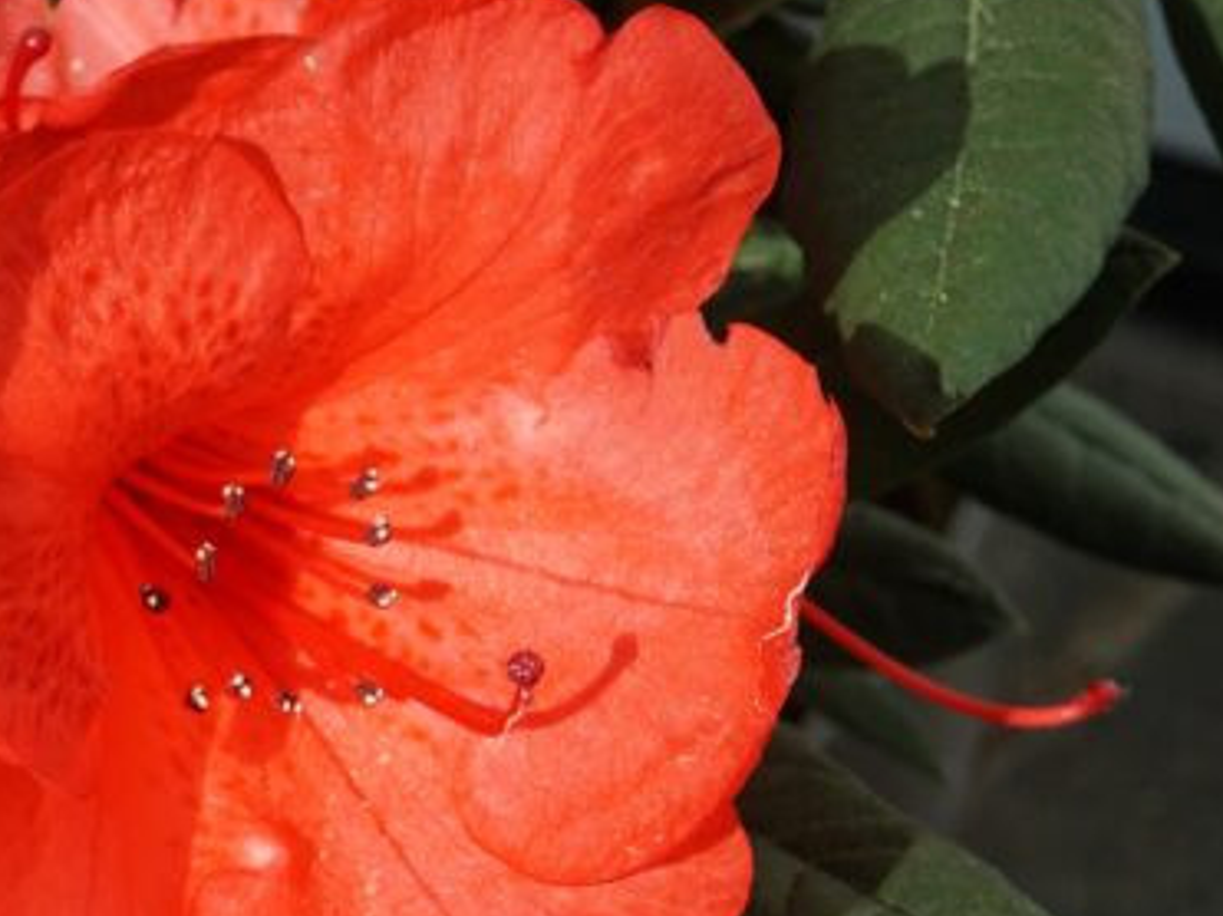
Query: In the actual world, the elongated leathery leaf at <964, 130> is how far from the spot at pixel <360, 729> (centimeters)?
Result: 6.3 cm
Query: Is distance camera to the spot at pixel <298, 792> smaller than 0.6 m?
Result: Yes
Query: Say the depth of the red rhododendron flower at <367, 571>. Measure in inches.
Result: 15.8 in
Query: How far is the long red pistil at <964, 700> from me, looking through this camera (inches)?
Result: 16.1 in
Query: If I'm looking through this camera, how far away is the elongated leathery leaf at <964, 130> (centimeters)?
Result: 39.0 cm
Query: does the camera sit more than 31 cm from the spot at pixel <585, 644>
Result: Yes
